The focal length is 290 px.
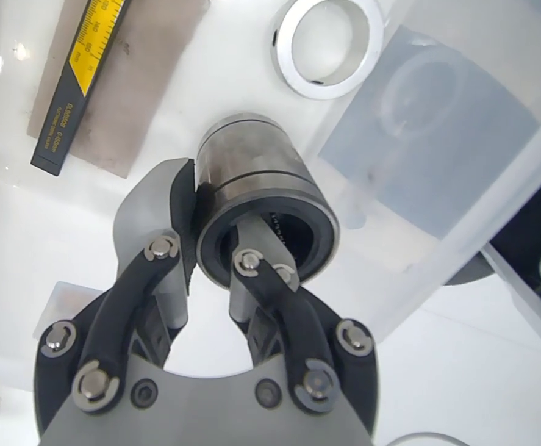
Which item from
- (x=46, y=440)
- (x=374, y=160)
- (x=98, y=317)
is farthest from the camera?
(x=374, y=160)

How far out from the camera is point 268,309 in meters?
0.086

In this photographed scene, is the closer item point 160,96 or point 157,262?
point 157,262

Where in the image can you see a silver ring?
(329, 39)

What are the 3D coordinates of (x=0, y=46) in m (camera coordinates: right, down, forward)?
(-0.128, -0.084, 0.107)

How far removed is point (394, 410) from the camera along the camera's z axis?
2058 mm

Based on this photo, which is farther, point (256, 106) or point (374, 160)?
point (374, 160)

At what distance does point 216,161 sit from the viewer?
0.129 meters

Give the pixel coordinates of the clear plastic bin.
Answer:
(494, 131)

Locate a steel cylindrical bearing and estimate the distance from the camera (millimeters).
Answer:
(268, 187), 109 millimeters

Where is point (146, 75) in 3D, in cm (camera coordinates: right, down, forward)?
(-6.1, -7.3, 13.0)

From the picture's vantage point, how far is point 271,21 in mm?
129

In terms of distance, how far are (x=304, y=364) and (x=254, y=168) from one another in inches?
2.84

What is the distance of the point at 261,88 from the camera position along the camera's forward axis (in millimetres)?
147

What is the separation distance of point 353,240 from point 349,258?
18 mm

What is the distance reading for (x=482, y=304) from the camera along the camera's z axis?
158.6 cm

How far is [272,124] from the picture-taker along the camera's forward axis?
0.506ft

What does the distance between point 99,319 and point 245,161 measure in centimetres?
7.9

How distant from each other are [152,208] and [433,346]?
1.925 meters

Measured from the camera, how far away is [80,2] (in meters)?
0.106
